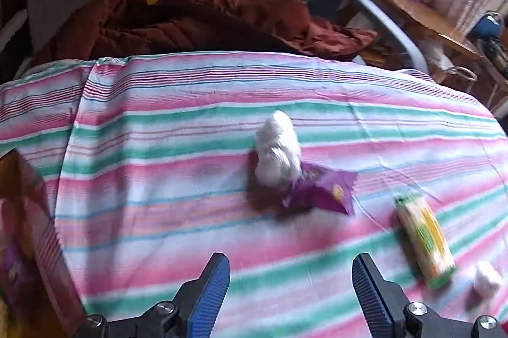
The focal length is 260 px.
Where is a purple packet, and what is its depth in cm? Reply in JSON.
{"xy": [320, 186], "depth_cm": 22.5}
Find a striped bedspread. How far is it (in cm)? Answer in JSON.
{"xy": [139, 147], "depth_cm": 21.8}
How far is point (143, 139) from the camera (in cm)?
22.3
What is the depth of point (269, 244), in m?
0.22
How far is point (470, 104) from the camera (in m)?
0.51
